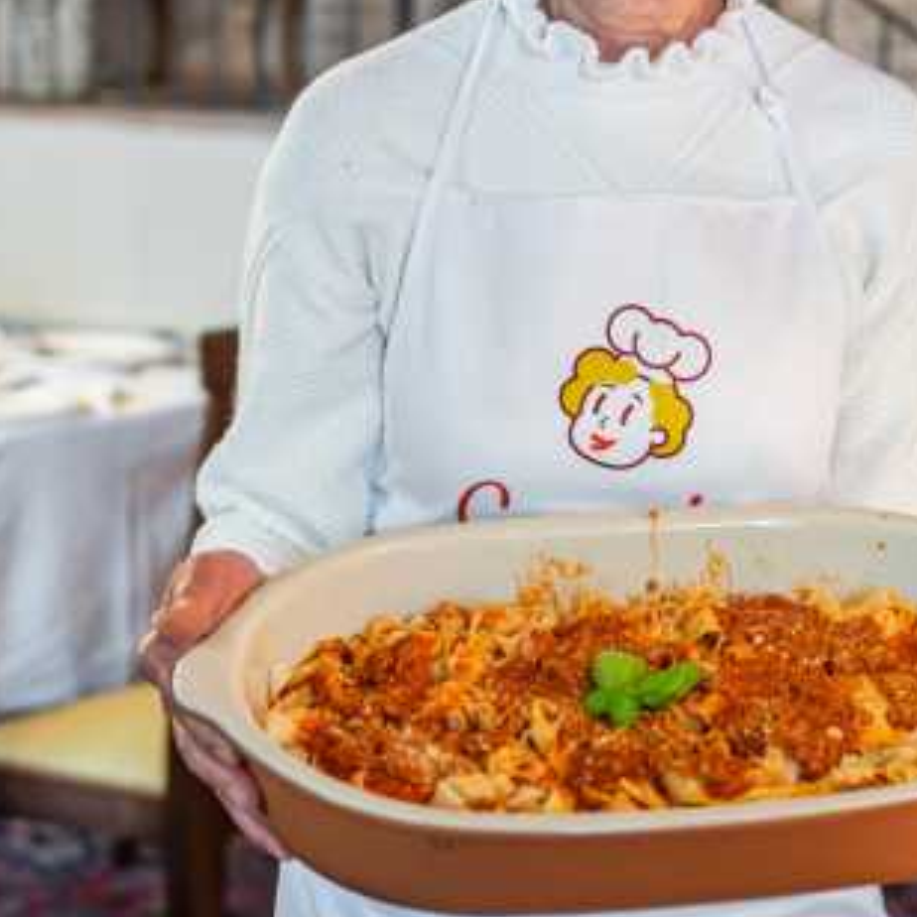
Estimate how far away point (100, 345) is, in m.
4.049
